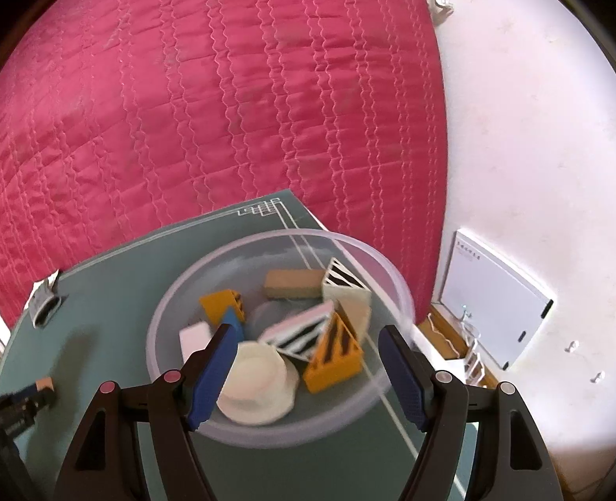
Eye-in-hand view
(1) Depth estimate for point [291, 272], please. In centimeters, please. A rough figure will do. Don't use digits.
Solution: twenty-four centimetres
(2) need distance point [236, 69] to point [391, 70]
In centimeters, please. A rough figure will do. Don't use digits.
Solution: thirty-six centimetres
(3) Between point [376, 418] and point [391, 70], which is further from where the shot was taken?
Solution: point [391, 70]
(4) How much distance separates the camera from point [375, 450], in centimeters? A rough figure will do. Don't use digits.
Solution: eleven centimetres
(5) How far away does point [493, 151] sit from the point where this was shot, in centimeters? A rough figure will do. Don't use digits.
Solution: forty-seven centimetres
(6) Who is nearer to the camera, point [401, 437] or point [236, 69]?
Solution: point [401, 437]
